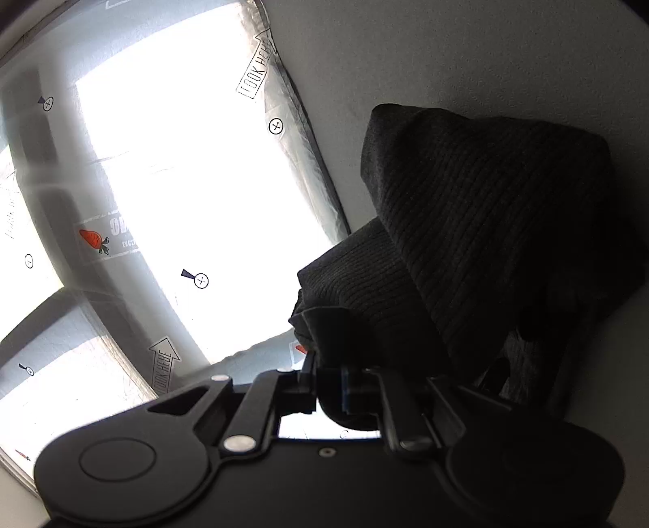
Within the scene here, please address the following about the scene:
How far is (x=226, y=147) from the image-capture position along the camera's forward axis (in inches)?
18.60

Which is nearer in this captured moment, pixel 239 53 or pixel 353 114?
pixel 353 114

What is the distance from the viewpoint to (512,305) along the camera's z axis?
10.2cm

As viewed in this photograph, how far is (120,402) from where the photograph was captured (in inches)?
21.61

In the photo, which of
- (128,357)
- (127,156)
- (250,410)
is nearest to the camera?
(250,410)

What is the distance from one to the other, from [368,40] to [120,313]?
58.8 cm

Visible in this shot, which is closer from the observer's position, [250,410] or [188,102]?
[250,410]

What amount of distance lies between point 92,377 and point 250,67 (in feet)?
2.397

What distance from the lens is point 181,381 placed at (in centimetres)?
56.9

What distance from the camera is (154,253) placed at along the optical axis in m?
0.470

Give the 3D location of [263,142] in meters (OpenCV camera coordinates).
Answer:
(-0.121, -0.250, 0.495)

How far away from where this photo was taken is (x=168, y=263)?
19.09 inches

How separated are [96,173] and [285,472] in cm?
57.0

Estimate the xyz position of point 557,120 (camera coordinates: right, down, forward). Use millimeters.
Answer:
(115, -82, 104)

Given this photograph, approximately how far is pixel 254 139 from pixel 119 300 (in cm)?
39.3

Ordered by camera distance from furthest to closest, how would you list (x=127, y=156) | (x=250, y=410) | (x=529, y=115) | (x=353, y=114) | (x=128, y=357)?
(x=128, y=357) → (x=127, y=156) → (x=353, y=114) → (x=529, y=115) → (x=250, y=410)

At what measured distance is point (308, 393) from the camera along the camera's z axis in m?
0.095

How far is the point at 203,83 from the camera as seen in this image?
415mm

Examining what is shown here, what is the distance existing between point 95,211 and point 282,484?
1.861ft

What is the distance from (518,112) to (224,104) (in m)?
0.486

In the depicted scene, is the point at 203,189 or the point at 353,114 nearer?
the point at 353,114

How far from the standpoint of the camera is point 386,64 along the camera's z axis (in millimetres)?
208

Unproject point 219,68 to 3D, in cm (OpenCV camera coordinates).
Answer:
(-19.9, -38.0, 41.4)
